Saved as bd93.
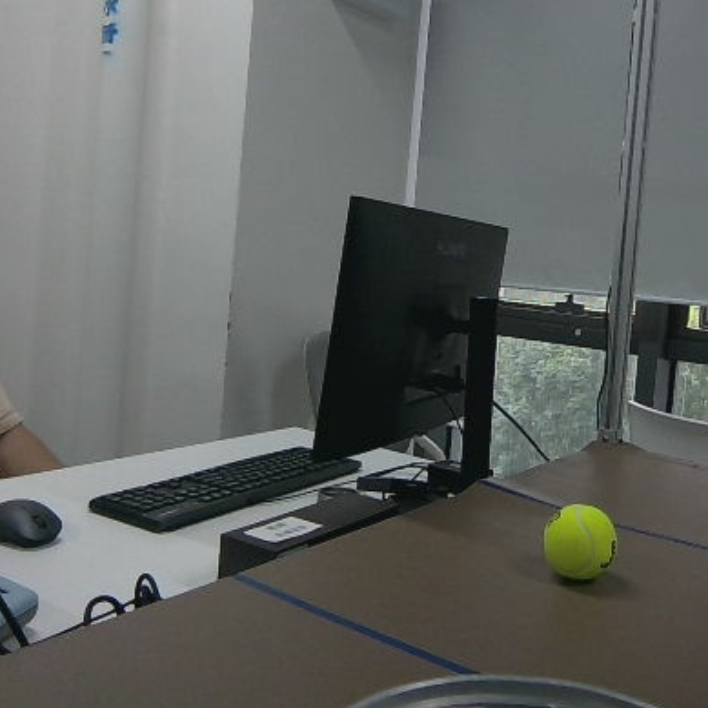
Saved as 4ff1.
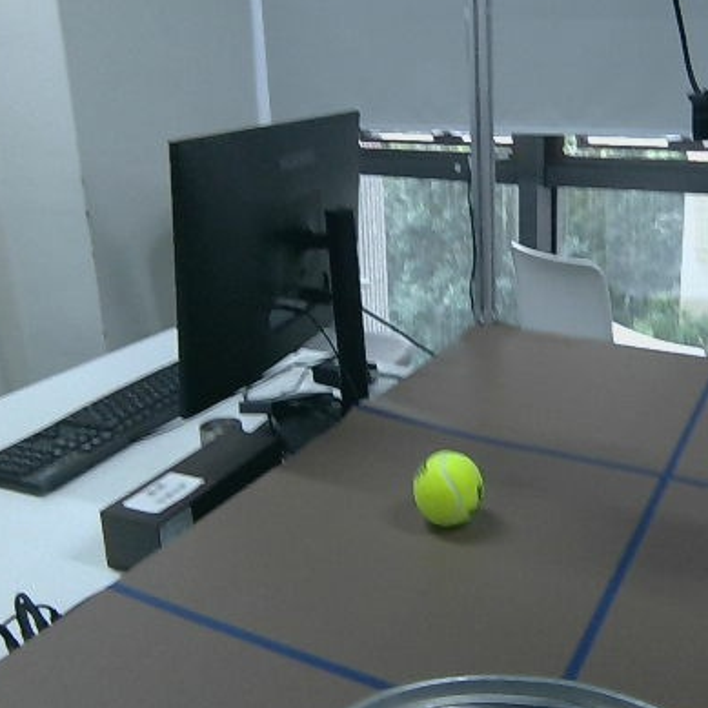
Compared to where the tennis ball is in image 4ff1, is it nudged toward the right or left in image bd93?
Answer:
right
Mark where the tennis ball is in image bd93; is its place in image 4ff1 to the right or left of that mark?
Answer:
left
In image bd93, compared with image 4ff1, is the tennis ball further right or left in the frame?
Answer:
right
